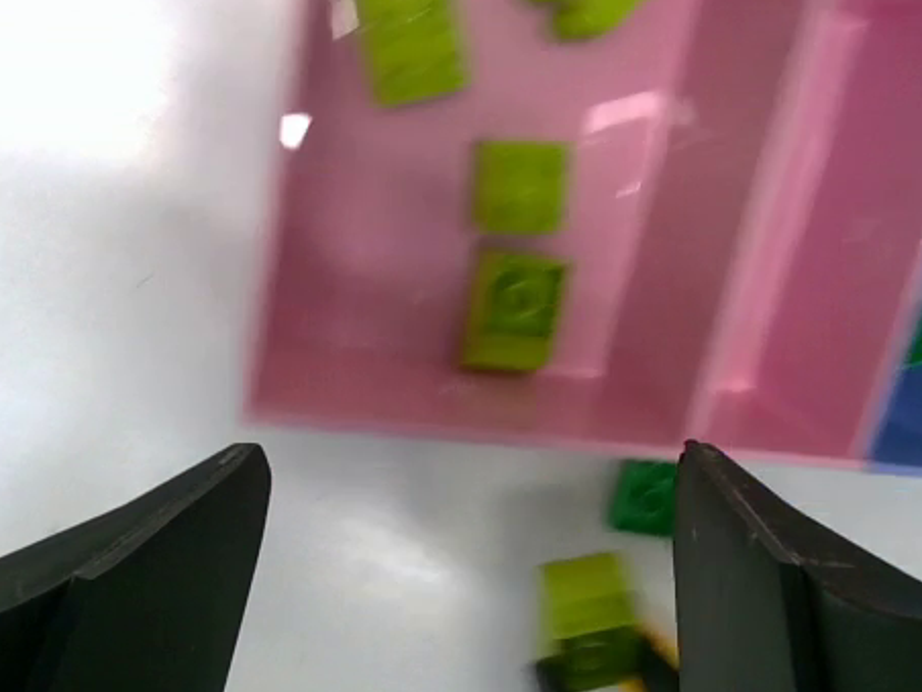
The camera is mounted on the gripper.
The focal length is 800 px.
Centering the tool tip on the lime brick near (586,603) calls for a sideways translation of 4.7cm right.
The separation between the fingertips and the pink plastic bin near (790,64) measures 17.6cm.
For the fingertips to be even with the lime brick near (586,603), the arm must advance 3.9cm.
